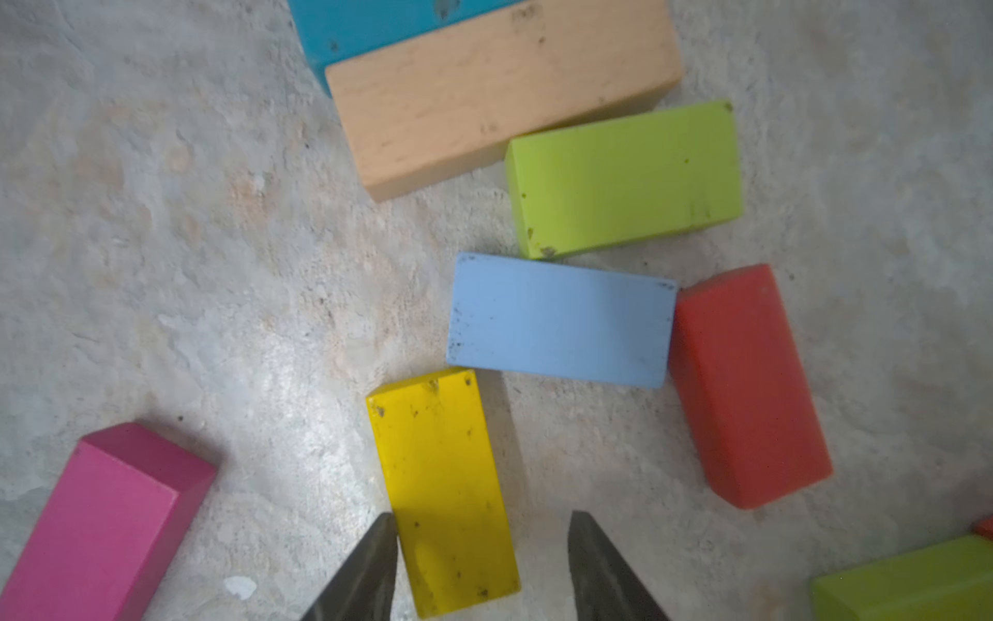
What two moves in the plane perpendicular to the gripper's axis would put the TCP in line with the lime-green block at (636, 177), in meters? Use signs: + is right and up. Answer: [0.040, 0.080]
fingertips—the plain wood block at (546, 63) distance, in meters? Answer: 0.117
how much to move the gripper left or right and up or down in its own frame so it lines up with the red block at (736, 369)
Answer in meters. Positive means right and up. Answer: [0.070, 0.035]
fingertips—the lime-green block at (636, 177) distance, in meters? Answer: 0.097
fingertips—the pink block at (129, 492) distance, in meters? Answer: 0.094
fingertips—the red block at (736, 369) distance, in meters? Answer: 0.081
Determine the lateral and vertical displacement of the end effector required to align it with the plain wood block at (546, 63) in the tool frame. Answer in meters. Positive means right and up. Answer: [0.016, 0.105]
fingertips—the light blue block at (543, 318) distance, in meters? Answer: 0.055
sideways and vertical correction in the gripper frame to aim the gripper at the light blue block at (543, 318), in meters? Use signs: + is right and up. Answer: [0.015, 0.048]
